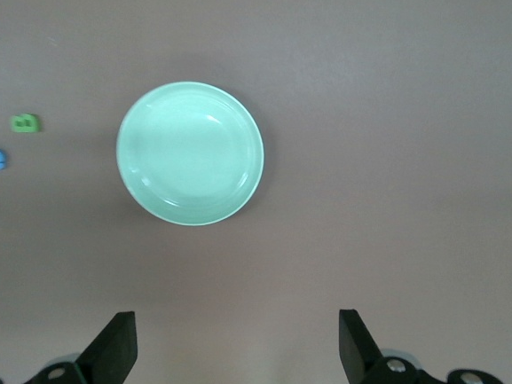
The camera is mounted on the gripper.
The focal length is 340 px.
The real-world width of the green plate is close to 0.198 metres.
